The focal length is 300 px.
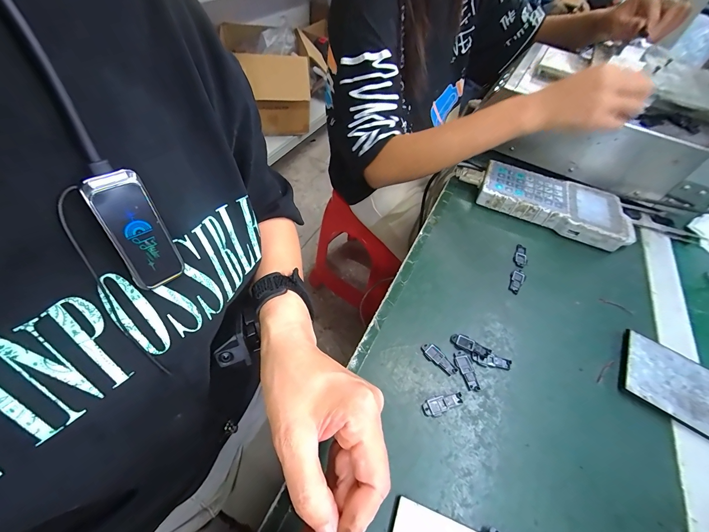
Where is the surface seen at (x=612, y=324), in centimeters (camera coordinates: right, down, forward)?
(30.9, 7.0, 36.0)

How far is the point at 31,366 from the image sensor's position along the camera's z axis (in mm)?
149

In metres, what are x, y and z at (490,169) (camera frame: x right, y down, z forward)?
(0.218, -0.155, 0.481)

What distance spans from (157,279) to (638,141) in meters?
0.619

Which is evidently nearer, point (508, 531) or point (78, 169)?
point (78, 169)

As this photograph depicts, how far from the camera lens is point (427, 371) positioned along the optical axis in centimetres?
30.0

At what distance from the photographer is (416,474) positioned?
248 mm

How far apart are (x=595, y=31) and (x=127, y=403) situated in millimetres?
923

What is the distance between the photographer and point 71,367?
162mm

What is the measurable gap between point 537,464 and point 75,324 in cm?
35.4

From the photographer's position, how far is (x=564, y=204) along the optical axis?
1.443 feet

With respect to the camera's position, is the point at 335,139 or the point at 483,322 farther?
the point at 335,139

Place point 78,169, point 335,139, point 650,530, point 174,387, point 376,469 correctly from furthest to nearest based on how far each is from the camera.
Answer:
point 335,139, point 650,530, point 174,387, point 376,469, point 78,169

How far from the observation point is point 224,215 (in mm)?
238

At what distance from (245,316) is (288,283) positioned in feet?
0.177

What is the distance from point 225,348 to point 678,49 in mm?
1320

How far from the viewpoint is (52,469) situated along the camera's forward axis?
0.161m

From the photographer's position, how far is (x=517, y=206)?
0.440m

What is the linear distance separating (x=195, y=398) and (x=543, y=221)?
479mm

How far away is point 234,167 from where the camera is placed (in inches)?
9.24

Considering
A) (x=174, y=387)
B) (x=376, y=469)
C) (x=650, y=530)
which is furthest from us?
(x=650, y=530)

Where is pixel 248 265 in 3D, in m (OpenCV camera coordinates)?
(-0.093, 0.000, 0.263)

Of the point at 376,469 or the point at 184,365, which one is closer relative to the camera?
the point at 376,469
